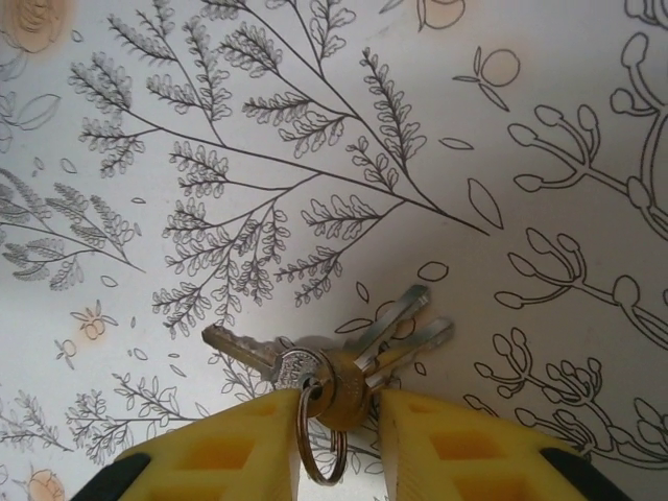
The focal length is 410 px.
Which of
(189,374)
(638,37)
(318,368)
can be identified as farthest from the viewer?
(189,374)

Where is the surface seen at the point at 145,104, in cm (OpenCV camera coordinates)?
(-5.1, -3.9, 10.9)

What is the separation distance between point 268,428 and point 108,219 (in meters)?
0.083

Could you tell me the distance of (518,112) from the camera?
0.252ft

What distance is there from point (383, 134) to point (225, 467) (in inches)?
2.82

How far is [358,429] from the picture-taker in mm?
96

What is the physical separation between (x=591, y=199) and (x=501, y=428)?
4.4 cm

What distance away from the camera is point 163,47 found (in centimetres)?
10.5

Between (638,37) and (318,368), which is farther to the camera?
(318,368)

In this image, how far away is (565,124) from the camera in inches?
2.91

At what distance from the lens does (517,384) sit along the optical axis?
8.2cm

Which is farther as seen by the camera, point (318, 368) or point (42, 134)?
point (42, 134)

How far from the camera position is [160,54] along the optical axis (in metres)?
0.105

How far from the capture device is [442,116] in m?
0.082

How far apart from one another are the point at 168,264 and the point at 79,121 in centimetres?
5.1

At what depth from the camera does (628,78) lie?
0.229 feet

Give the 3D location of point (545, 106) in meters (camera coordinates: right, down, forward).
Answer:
(0.039, -0.027, 0.075)
